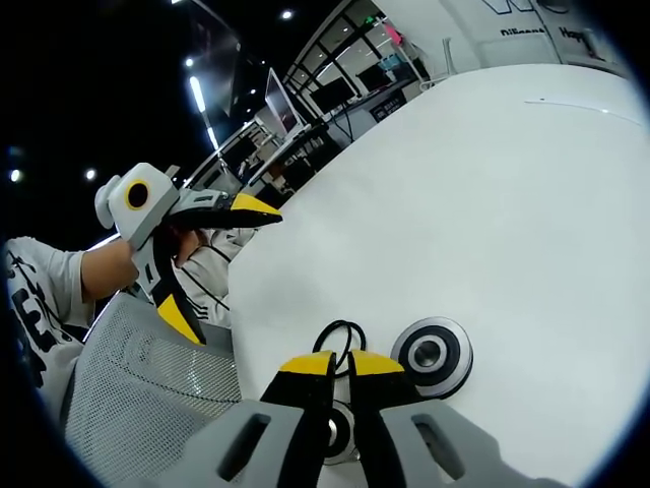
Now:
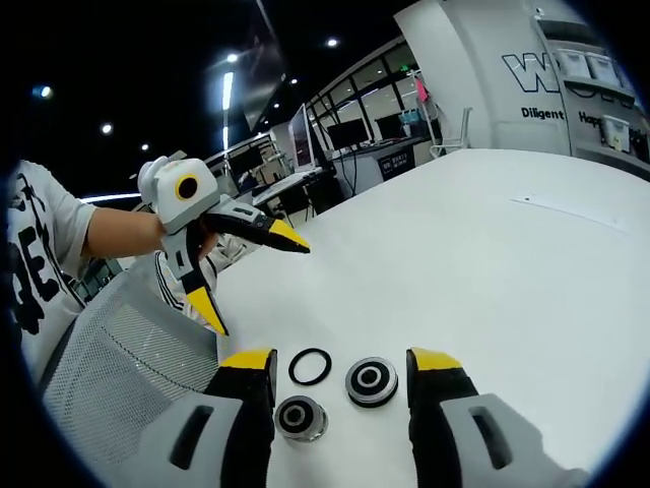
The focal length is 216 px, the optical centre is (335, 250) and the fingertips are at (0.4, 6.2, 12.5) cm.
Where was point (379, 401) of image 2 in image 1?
[453, 388]
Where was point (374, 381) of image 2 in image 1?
[437, 360]
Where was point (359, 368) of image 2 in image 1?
[407, 342]
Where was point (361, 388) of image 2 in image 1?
[418, 376]
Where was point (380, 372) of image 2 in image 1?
[444, 343]
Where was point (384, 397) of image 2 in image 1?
[459, 380]
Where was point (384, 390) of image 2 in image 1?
[457, 371]
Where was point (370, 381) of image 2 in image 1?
[430, 361]
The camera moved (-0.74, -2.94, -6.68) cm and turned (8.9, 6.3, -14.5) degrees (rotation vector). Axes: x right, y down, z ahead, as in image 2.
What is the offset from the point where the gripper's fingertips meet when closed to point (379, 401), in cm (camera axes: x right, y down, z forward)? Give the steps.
Same point in image 1: (453, 388)
Lens distortion: large, but it has little effect on this depth
Corrected for the turn = (453, 388) rotated by (-8.9, -6.3, 14.5) degrees = (392, 458)
Shift in y = 458 - 401 = 57 px
Pixels from centre = 458 - 250 = 208 px
Depth = (focal length * move down - pixels from centre * move ahead) / shift = (216 * (-2.94) - 208 * (-6.68)) / 57 = (-635.04 - (-1389.44)) / 57 = 754.4 / 57 = 13.2 cm
Right of the camera ≈ 3.3 cm
Down from the camera ≈ 11.4 cm
From the fingertips = (right, down, depth) - fingertips = (3.3, 11.4, 13.2) - (0.4, 6.2, 12.5) = (2.9, 5.2, 0.7) cm
If I closed now, would that point be between the fingertips? no
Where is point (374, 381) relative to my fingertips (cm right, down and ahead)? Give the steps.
Same point in image 1: (437, 360)
Lens distortion: too large to triangulate
Depth by eye ≈ 14.5 cm
Right of the camera ≈ 3.1 cm
Down from the camera ≈ 10.3 cm
From the fingertips = (right, down, depth) - fingertips = (3.1, 10.3, 14.5) - (0.4, 6.2, 12.5) = (2.7, 4.1, 2.0) cm
If I closed now, would that point be between the fingertips? no
